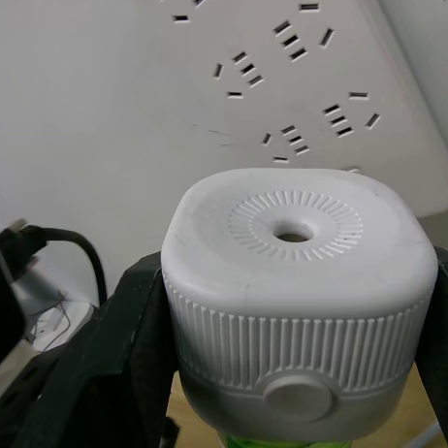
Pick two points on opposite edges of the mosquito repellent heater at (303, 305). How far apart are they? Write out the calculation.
True size ≈ 4.8 cm
Opposite edges: (171, 305), (428, 305)
Size in the image = 428 - 171 = 257 px
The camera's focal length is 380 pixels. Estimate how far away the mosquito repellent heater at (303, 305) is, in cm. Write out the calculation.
Depth = focal length * true size / size in the image = 380 * 4.8 / 257 = 7.1 cm
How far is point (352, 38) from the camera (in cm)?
14.6
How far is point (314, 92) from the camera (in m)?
0.166
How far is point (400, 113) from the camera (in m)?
0.159
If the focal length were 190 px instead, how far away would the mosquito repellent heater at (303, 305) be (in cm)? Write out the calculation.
Depth = focal length * true size / size in the image = 190 * 4.8 / 257 = 3.5 cm
